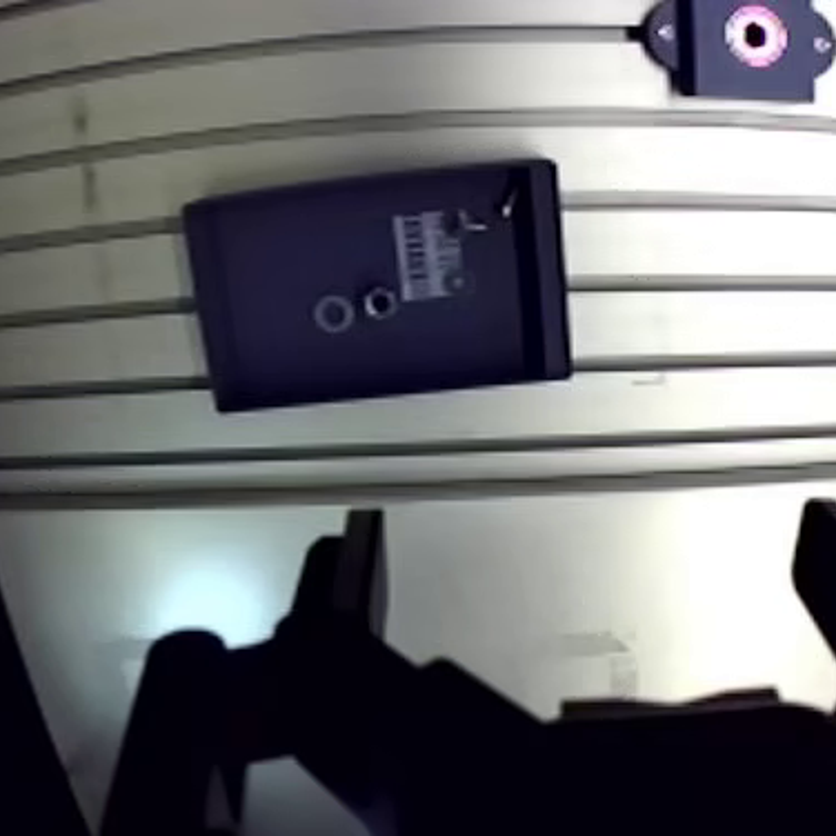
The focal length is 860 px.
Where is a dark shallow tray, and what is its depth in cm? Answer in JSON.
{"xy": [265, 345], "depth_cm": 50.6}
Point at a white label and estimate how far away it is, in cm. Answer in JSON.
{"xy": [430, 241], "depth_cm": 48.3}
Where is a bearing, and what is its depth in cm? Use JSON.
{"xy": [336, 314], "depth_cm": 49.8}
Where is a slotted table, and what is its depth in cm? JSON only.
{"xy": [799, 356], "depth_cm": 51.6}
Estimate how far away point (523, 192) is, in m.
0.463
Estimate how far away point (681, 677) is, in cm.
58.5
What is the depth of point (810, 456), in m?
0.537
